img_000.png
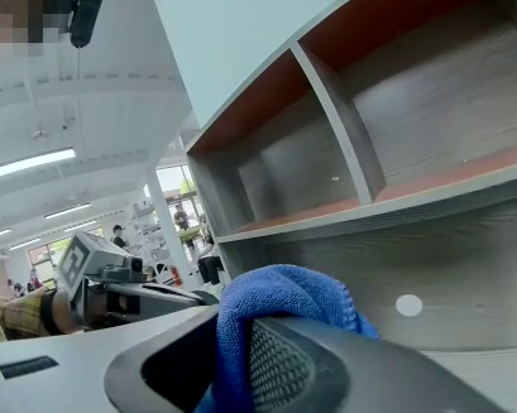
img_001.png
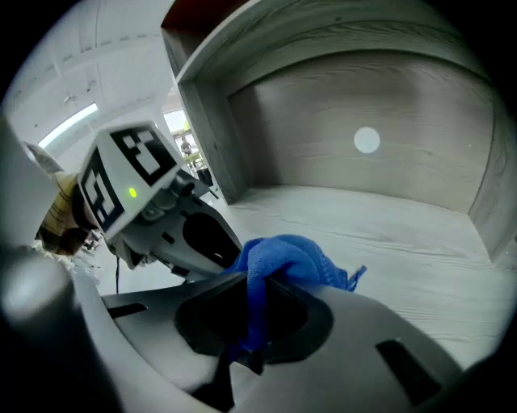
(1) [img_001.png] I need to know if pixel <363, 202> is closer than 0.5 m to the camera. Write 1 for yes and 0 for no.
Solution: 1
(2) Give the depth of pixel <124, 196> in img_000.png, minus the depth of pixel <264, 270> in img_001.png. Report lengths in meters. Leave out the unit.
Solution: 3.87
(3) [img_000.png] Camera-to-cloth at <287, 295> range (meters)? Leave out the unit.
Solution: 0.09
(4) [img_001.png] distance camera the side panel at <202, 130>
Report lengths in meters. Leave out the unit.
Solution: 0.24
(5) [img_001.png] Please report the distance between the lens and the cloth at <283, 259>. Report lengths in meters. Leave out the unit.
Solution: 0.09
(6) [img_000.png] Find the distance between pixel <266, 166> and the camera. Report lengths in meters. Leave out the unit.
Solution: 0.43
